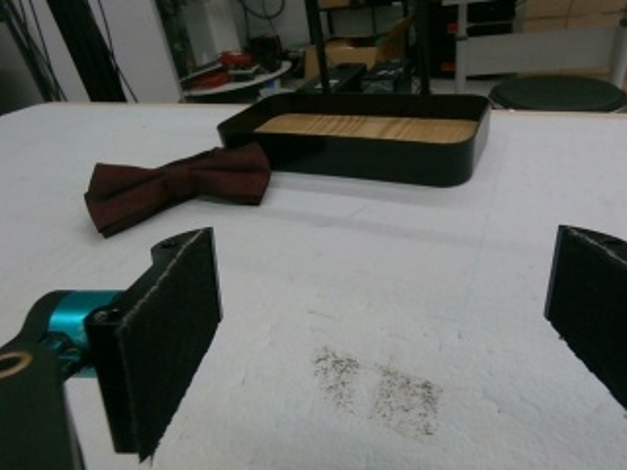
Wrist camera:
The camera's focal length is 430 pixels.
Q: Distance of the surface at x=263, y=304 from camera < 30cm?
A: yes
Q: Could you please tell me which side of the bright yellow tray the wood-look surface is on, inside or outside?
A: Inside, but the tray is black, not yellow.
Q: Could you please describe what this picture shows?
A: A robot gripper's two dark jaws are open above a white tabletop, with a dark red bow tie and a black tray with a wood-look base in front of them and a cluttered room behind.
Q: The surface at x=580, y=410 is how far from the camera?
A: 13.5cm
Q: farther from camera: the tray near x=367, y=155 than the surface at x=20, y=28?
A: no
